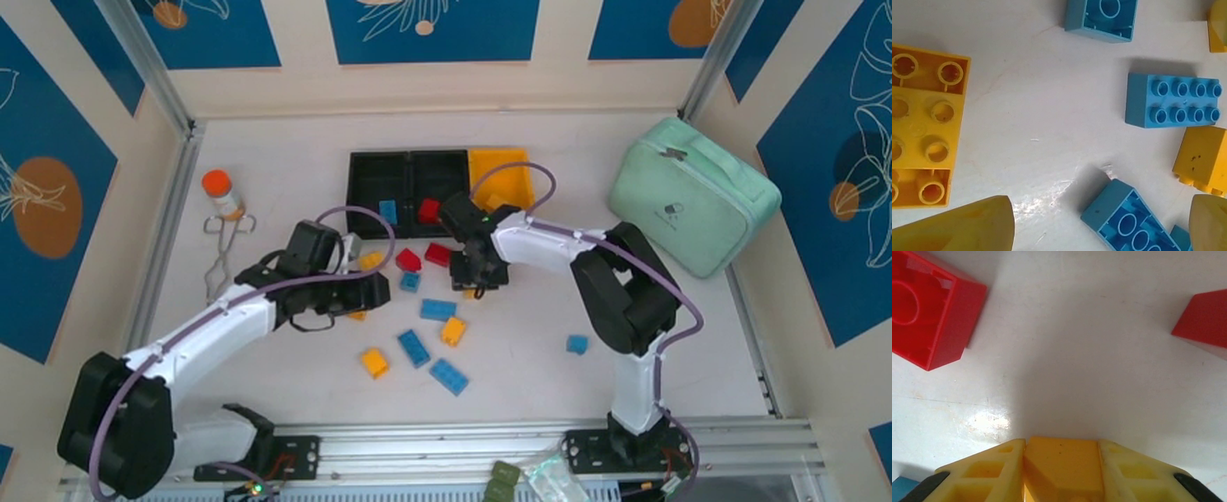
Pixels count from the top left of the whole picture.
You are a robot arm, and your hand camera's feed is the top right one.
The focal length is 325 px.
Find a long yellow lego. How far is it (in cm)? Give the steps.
Pixel: (910, 129)
Edge pixels: (902, 207), (928, 51)
Apparent size = √((928 - 902)² + (207 - 51)²) = 158 px
True size ≈ 6.2 cm
Distance = focal length · true size / apparent size = 325 · 6.2 / 158 = 12.8 cm
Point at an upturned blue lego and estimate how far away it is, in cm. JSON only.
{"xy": [1136, 232], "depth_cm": 18.6}
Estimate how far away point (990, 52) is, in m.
0.16
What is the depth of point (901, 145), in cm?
11.9
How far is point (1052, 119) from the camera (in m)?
0.18
